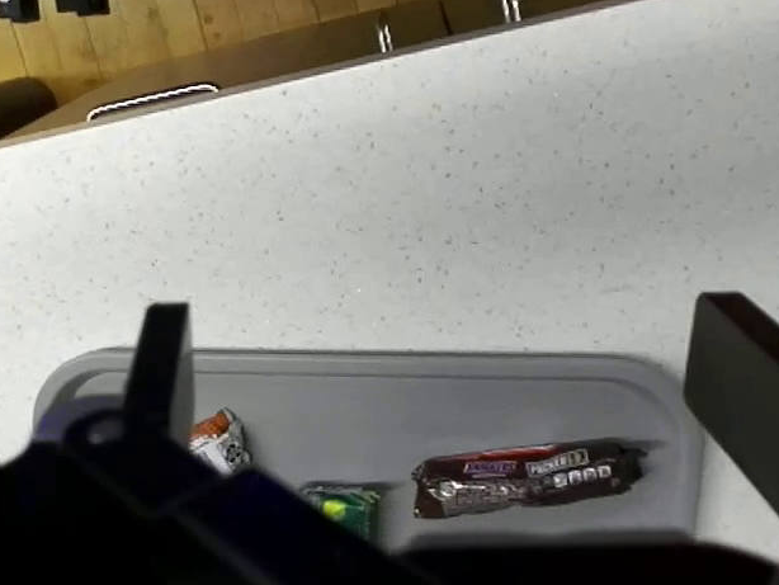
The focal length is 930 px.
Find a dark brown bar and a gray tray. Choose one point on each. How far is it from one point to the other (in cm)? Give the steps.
Dark brown bar: at (524, 477), depth ≈ 55.5 cm
Gray tray: at (335, 405), depth ≈ 58.8 cm
Difference across the image ≈ 11.7 cm
Depth difference = 58.8 - 55.5 = 3.3 cm
Total distance = √(difference across the image² + depth difference²) = √(11.7² + 3.3²) = 12.2 cm
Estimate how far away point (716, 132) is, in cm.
50.4
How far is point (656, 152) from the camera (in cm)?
51.2
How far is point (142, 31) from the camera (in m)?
1.43
